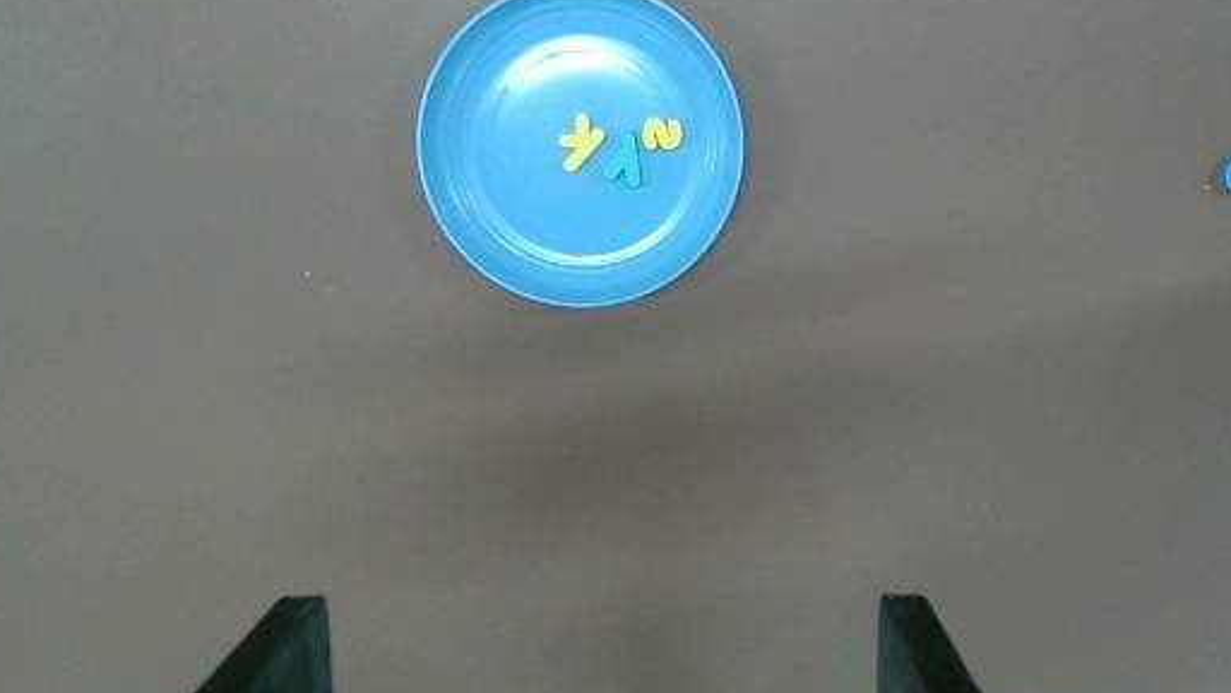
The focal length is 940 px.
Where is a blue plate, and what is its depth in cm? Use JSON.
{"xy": [580, 126], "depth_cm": 58.0}
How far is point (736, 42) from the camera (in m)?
0.580
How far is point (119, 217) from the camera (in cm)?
58.9
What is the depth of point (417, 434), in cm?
62.2
